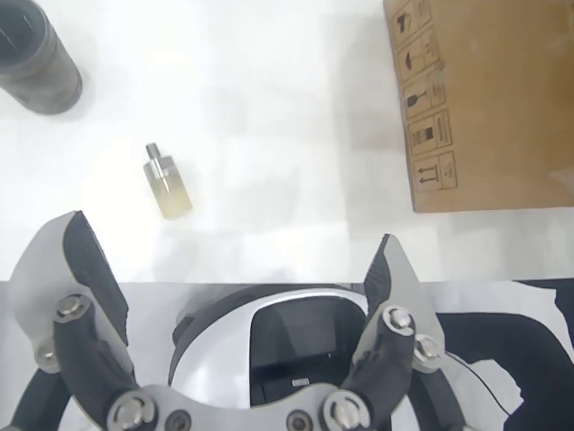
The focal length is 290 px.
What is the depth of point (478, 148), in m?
0.22
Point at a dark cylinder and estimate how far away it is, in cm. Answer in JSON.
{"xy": [19, 62], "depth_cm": 15.6}
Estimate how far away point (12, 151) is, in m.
0.22
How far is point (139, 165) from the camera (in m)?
0.24
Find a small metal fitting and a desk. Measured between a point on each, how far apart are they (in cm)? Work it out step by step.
Small metal fitting: at (169, 185), depth ≈ 22.9 cm
Desk: at (241, 28), depth ≈ 26.2 cm
Gap in the image plane ≈ 16.0 cm
Depth gap = 26.2 − 22.9 = 3.3 cm
Straight-line distance = √(gap in the image plane² + depth gap²) = √(16.0² + 3.3²) = 16.3 cm
